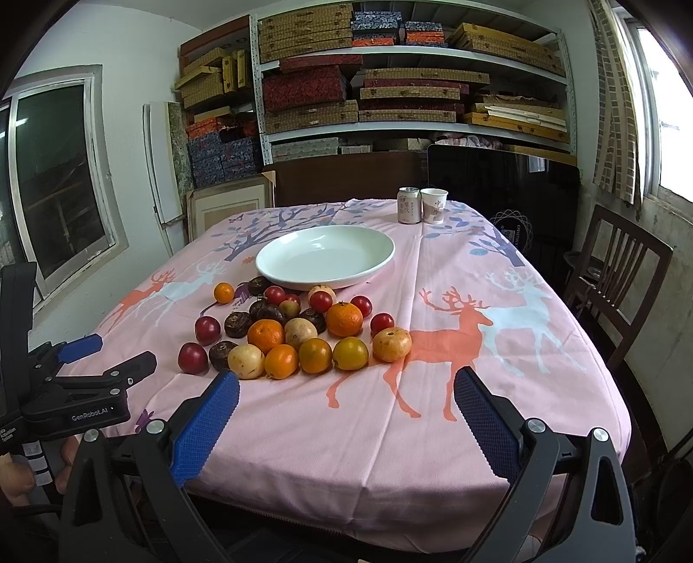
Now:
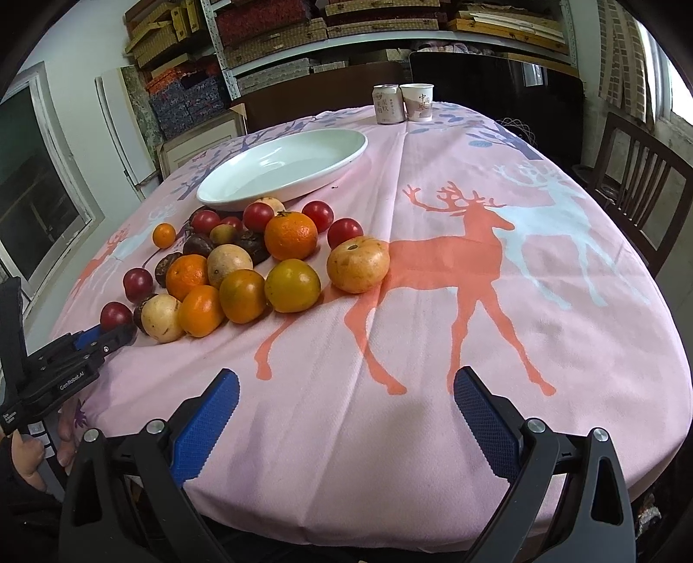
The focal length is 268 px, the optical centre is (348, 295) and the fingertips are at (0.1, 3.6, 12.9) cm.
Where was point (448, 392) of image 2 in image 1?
[444, 418]
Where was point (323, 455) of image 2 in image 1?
[374, 449]
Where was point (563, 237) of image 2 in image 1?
[526, 329]
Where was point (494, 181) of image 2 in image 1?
[484, 287]
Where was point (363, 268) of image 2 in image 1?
[397, 347]
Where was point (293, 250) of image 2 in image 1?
[348, 330]
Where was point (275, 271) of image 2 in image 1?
[341, 343]
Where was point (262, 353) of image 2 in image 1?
[331, 392]
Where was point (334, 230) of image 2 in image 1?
[376, 320]
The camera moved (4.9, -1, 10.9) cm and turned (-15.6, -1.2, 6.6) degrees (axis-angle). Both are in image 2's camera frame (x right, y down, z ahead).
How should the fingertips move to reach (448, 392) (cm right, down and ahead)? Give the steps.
In image 1: (444, 418)
Lens distortion: too large to triangulate
Estimated depth ~ 12.2 cm
Right of the camera ~ 5.0 cm
Down from the camera ~ 4.9 cm
Offset = (right, down, depth) - fingertips = (5.0, 4.9, 12.2) - (0.1, 3.6, 12.9) = (4.9, 1.3, -0.7) cm
Would closing now pinch that exact spot? maybe
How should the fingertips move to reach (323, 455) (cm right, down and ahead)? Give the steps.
In image 1: (374, 449)
Lens distortion: too large to triangulate
Estimated depth ~ 11.0 cm
Right of the camera ~ -1.2 cm
Down from the camera ~ 7.6 cm
Offset = (right, down, depth) - fingertips = (-1.2, 7.6, 11.0) - (0.1, 3.6, 12.9) = (-1.3, 4.0, -1.9) cm
Would closing now pinch that exact spot? no
